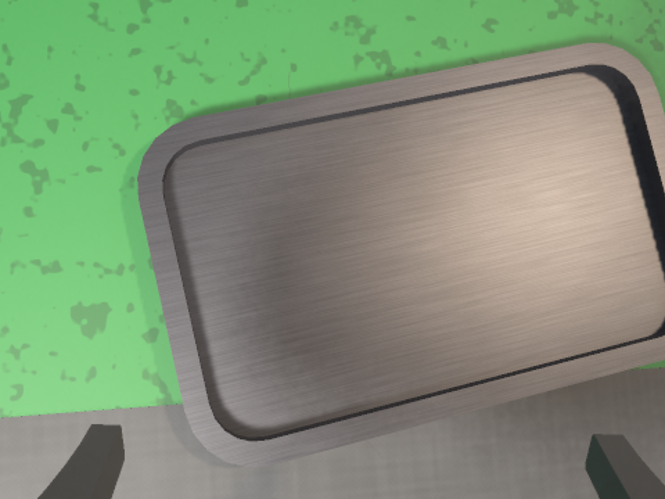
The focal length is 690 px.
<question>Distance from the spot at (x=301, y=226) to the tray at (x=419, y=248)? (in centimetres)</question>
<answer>4.2 centimetres</answer>
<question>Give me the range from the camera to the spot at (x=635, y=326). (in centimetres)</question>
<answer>25.4 centimetres</answer>
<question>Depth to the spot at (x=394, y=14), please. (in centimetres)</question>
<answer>25.4 centimetres</answer>
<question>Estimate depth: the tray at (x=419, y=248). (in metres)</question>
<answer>0.243 metres</answer>
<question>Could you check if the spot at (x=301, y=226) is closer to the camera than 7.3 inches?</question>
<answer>no</answer>
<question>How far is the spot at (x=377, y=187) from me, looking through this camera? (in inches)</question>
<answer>9.6 inches</answer>
